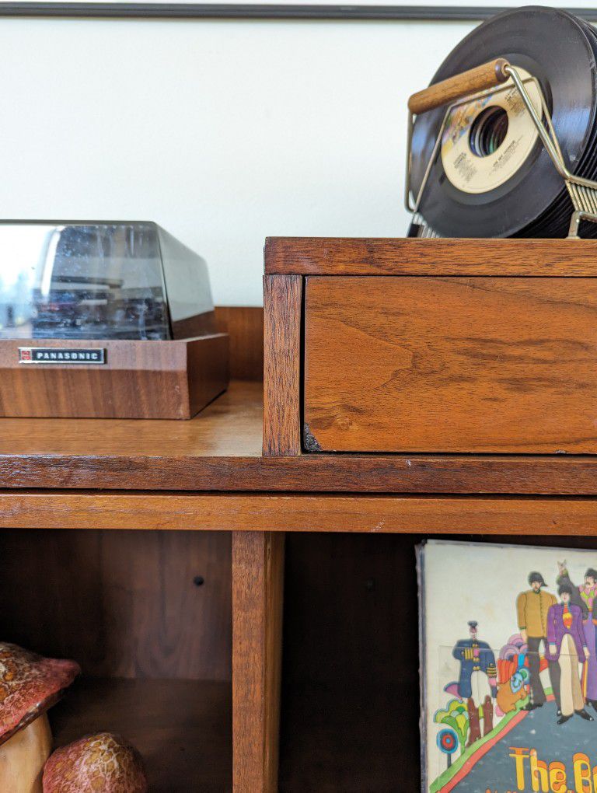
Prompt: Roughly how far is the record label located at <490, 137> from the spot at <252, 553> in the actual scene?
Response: Around 32.4 cm.

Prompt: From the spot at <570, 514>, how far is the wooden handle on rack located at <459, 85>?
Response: Around 28.7 cm.

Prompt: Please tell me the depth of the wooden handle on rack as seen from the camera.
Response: Around 53.0 cm.

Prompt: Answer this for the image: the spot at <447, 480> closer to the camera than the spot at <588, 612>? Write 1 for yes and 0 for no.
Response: 1

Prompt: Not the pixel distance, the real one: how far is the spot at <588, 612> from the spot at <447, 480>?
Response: Around 17.2 cm.

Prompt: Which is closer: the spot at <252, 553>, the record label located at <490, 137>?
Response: The spot at <252, 553>.

